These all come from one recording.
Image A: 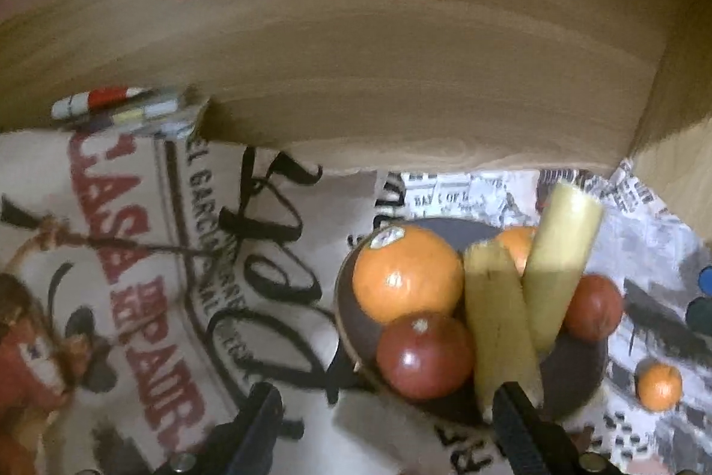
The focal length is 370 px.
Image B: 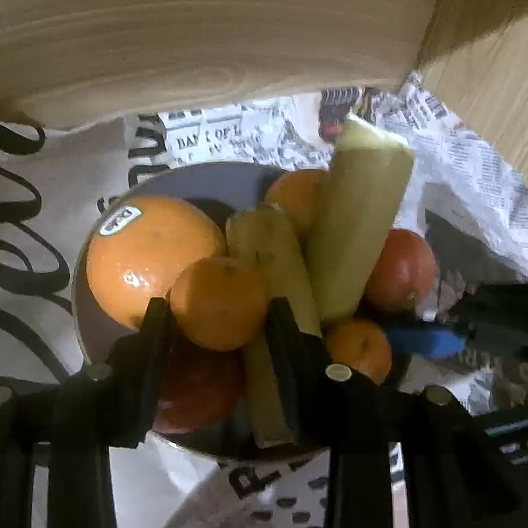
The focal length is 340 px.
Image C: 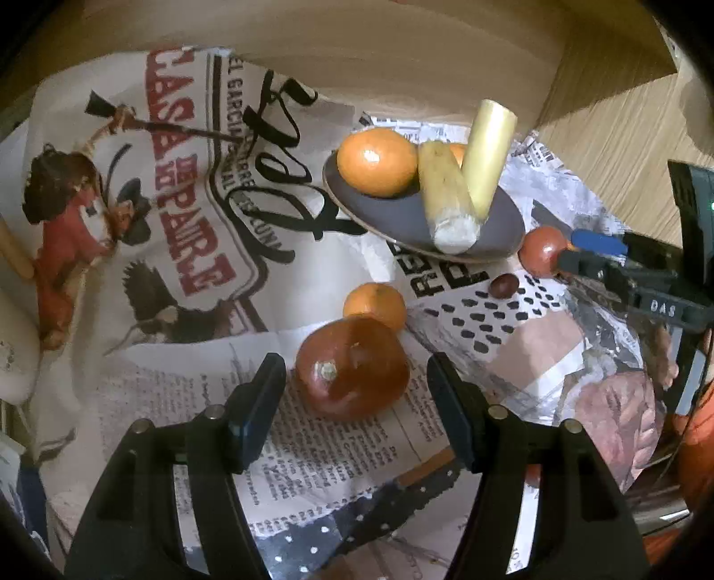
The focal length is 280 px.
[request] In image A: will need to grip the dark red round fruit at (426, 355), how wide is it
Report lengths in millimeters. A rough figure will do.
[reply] about 49 mm
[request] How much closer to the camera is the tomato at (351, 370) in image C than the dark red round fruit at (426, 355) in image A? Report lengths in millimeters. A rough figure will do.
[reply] 70 mm
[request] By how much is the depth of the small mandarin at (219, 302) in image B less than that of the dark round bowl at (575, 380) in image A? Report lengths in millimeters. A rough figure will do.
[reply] 108 mm
